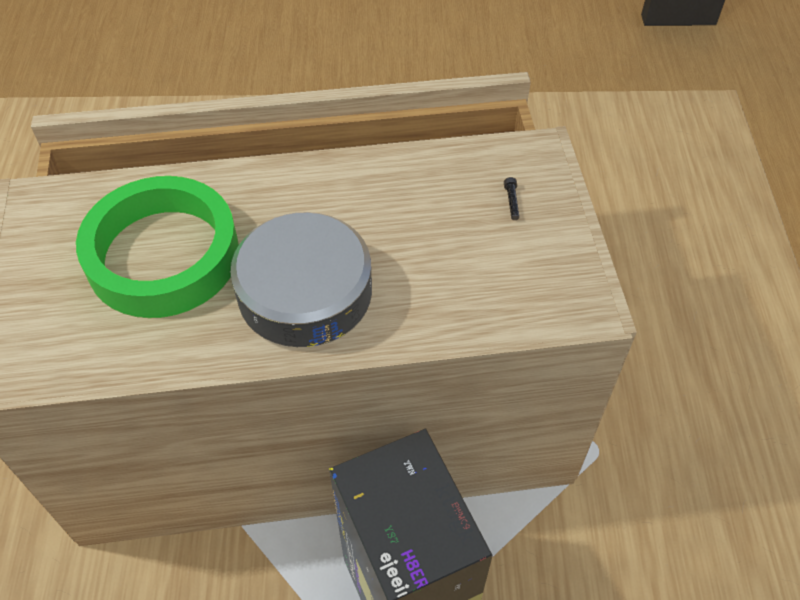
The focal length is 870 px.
the can near <302, 279> real width = 83 millimetres
range the roll of tape near <137, 208> to the can near <302, 279> = 143 millimetres
the roll of tape near <137, 208> distance from lens = 579 millimetres
breadth of the roll of tape near <137, 208> = 96 millimetres
